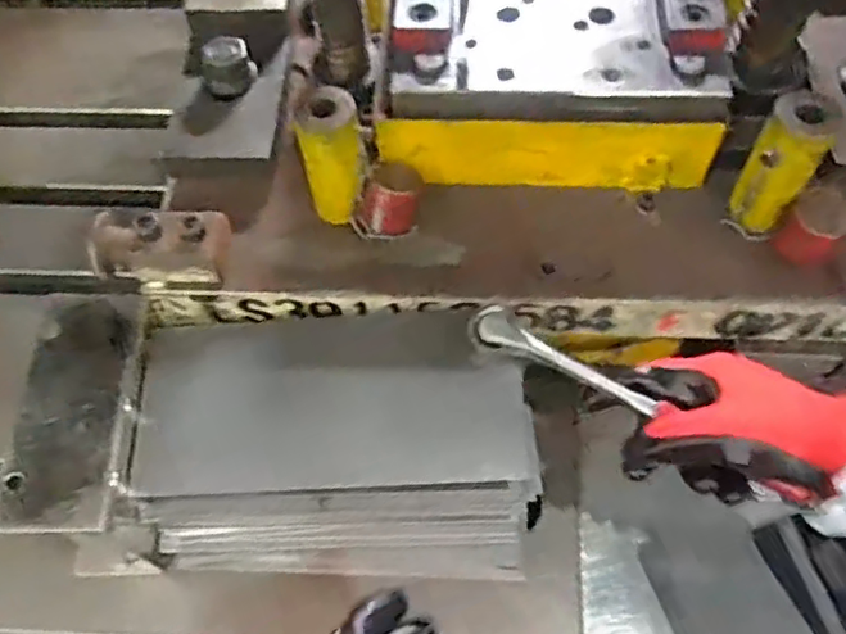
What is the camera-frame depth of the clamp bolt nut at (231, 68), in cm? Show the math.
Edges: (227, 35), (227, 101)
Actual span across the line of sight ≈ 5.0 cm
Span in the image = 101 - 35 = 66 px
Focal length ≈ 770 px
Depth = focal length · actual span / span in the image = 770 · 5.0 / 66 = 58.3 cm
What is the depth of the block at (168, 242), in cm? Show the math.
Edges: (87, 245), (229, 248)
Actual span across the line of sight ≈ 9.7 cm
Span in the image = √((229 - 87)² + (248 - 245)²) = 142 px
Depth = focal length · actual span / span in the image = 770 · 9.7 / 142 = 52.6 cm
